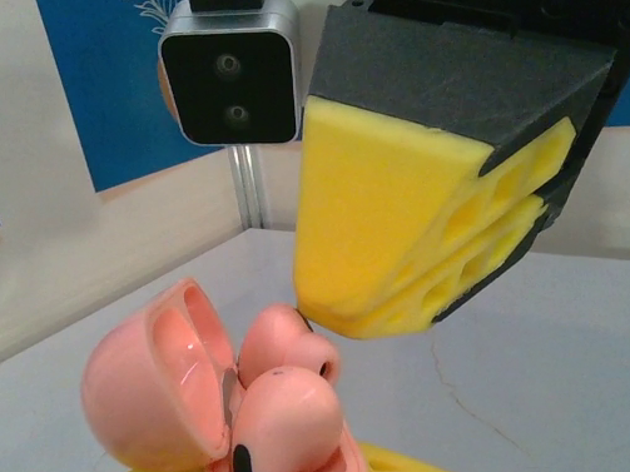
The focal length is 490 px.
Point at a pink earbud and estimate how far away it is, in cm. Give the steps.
Position in the image: (291, 425)
Edges: (233, 429), (342, 429)
Size in the image = 342 - 233 = 109 px
Real size ≈ 1.5 cm
Depth = focal length * real size / size in the image = 490 * 1.5 / 109 = 6.7 cm
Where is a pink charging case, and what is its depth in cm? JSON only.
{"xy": [159, 378], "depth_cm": 6.2}
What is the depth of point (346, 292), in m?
0.090
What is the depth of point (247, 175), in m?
0.817
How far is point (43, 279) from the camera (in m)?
0.578
